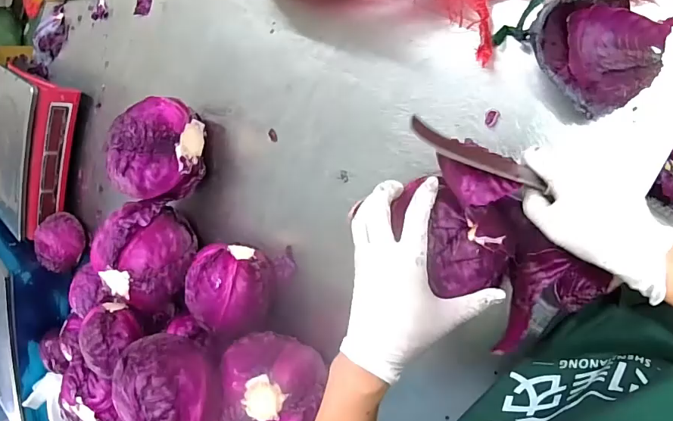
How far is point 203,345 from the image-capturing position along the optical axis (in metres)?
0.528

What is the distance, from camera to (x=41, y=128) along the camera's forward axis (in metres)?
0.632

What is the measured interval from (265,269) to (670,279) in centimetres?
40.6

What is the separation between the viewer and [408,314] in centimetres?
33.3

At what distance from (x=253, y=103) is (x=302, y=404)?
344 mm

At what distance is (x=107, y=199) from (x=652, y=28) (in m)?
0.761

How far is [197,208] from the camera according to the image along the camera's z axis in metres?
0.614

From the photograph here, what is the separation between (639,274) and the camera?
0.868ft

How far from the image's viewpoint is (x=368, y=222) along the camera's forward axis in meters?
0.364

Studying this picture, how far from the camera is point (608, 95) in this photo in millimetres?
346

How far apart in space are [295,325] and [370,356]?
22.4 cm

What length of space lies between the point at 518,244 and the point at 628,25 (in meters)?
0.227

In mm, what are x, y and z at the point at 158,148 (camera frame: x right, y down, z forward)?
(-196, -73, 487)

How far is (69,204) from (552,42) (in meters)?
0.776

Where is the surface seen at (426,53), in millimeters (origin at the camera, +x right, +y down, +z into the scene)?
(85, -159, 443)

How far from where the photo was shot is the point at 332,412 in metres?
0.331

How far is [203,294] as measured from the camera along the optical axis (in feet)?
1.594

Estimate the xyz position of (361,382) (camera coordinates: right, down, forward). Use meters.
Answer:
(0.017, 0.126, 0.327)
